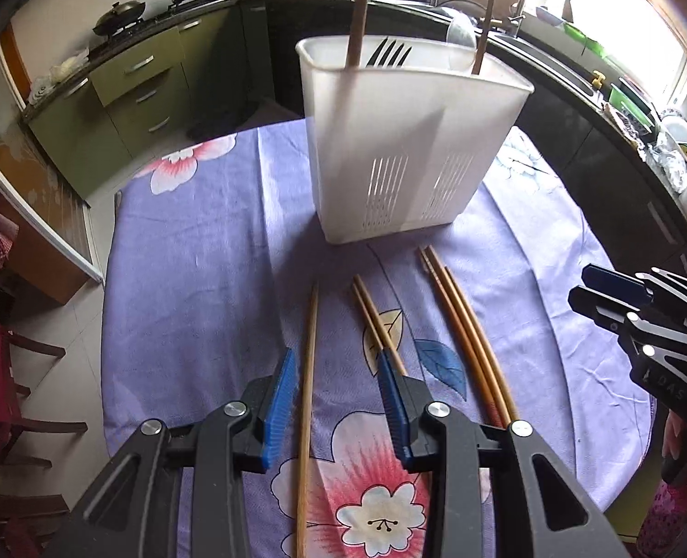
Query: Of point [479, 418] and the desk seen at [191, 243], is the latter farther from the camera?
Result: Yes
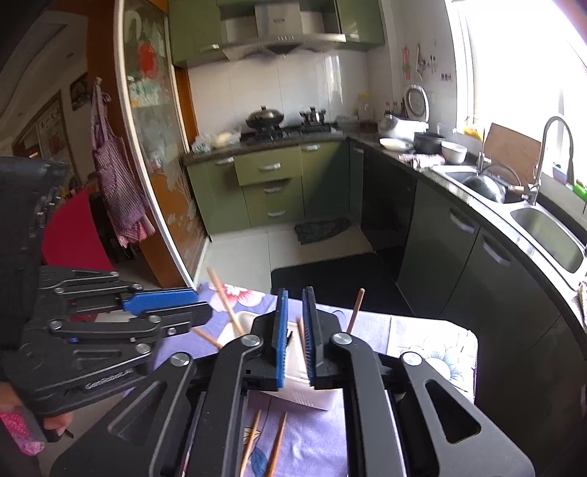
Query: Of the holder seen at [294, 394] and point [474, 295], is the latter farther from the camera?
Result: Yes
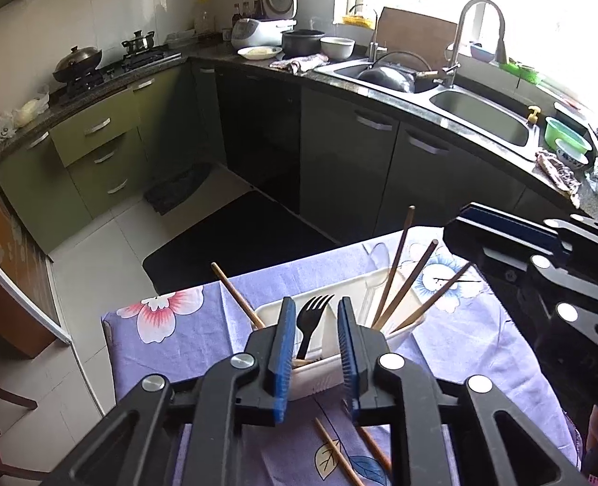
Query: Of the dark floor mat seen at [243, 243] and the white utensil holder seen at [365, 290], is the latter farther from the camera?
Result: No
